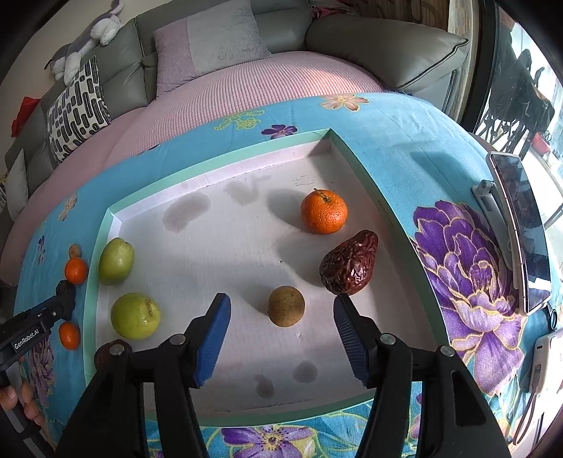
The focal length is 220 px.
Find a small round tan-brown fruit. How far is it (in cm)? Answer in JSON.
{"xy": [286, 306], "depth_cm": 12.9}
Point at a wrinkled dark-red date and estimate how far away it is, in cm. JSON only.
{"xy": [348, 264], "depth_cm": 12.8}
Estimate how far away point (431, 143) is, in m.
0.215
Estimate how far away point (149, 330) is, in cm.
13.6
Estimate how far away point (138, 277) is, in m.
0.186
